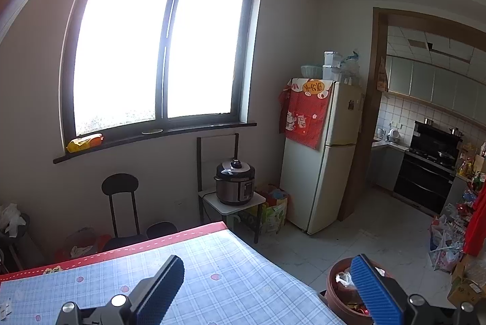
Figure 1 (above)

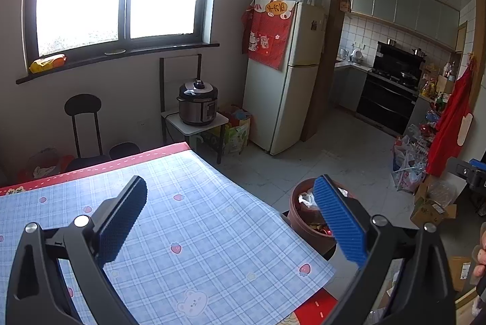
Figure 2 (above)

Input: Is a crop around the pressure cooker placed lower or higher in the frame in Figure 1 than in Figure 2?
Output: Lower
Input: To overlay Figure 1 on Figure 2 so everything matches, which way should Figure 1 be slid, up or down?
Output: Up
